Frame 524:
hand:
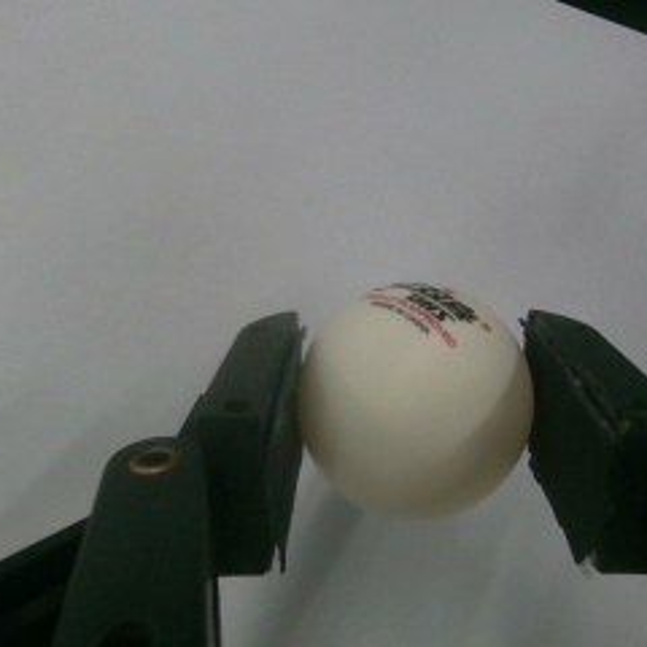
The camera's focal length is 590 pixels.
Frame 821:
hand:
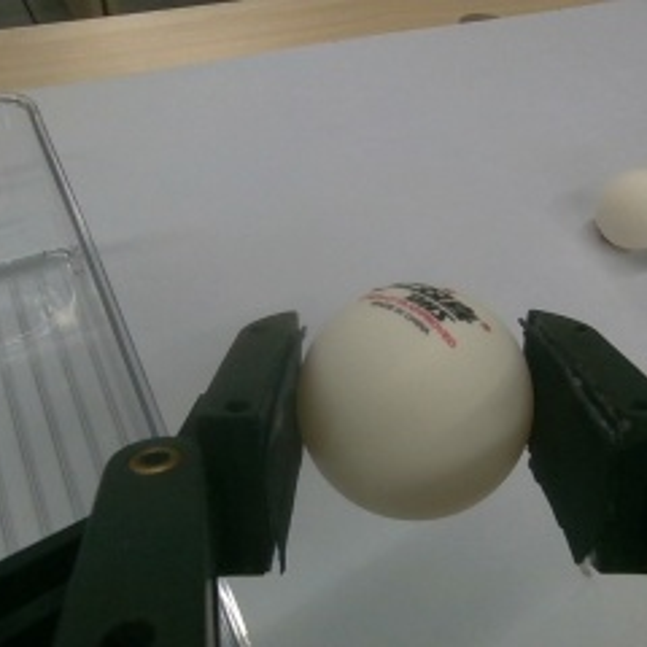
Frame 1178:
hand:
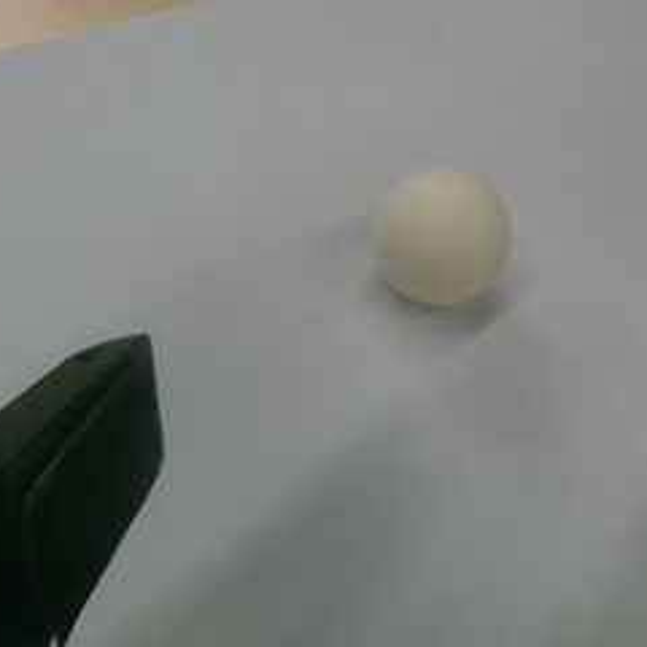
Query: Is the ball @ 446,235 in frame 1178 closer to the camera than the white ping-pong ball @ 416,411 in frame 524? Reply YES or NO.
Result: NO
